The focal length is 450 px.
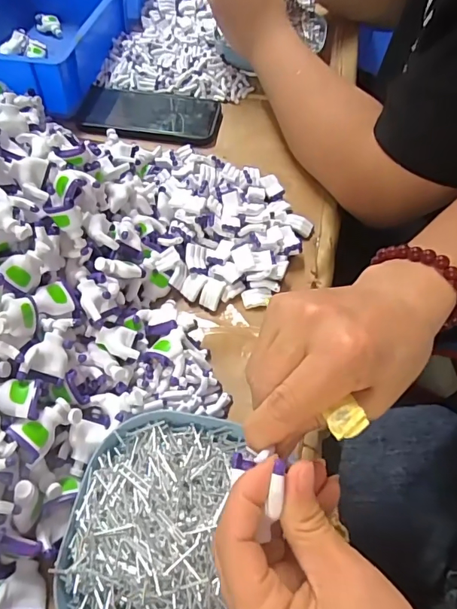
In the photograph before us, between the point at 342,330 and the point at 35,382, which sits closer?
the point at 342,330

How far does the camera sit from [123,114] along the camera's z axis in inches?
20.42

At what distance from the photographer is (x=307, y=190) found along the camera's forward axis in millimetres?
474

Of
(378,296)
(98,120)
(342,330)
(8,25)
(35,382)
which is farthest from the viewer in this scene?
(8,25)

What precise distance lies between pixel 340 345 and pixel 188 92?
1.530ft

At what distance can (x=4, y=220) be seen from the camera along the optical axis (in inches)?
11.73

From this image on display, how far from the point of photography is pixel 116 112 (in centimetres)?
51.9

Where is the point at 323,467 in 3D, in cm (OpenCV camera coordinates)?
(4.3, 7.6, 22.6)

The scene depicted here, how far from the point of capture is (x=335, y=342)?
0.660ft

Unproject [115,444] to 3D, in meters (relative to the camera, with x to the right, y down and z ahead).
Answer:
(-0.077, 0.091, 0.298)

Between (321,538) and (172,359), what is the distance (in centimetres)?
17.2

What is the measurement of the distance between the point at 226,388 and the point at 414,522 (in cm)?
17.7

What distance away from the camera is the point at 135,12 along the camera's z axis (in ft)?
2.202

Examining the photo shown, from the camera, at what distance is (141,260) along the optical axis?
14.87 inches

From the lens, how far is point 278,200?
461mm

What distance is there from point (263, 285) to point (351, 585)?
24.4 cm

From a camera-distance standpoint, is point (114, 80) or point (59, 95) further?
point (114, 80)

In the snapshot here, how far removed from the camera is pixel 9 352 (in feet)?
0.888

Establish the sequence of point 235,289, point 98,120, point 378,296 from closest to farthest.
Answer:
point 378,296
point 235,289
point 98,120

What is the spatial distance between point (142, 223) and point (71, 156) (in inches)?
3.24

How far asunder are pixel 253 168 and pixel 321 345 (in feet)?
1.041

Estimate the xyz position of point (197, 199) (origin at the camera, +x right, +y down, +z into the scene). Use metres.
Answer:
(-0.032, -0.100, 0.413)

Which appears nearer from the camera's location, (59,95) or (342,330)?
(342,330)
